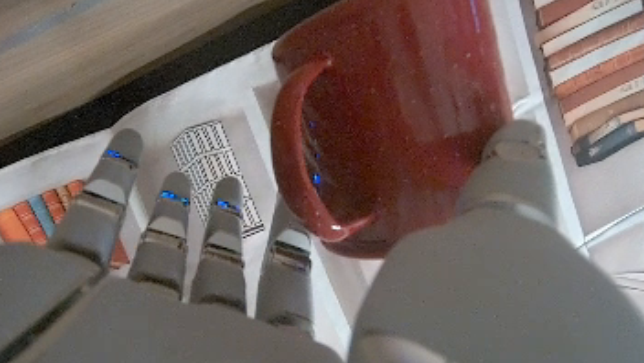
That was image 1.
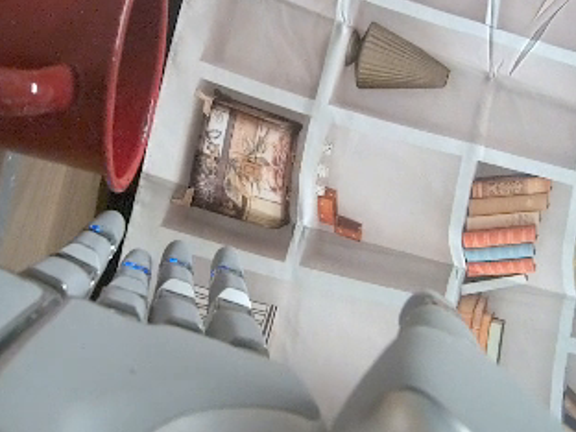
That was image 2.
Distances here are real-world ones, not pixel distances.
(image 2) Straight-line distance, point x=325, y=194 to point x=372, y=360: 186 mm.
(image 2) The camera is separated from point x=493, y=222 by 552 mm.
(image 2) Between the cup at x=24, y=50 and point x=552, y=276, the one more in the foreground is the cup at x=24, y=50.
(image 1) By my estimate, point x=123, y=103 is 480 mm from the camera.
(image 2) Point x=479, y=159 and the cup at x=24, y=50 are 537 mm apart.
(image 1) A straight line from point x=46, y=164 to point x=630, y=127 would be 733 mm long.
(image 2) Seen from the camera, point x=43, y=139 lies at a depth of 141 mm.
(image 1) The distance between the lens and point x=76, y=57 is 327 mm.
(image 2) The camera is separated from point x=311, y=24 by 506 mm.
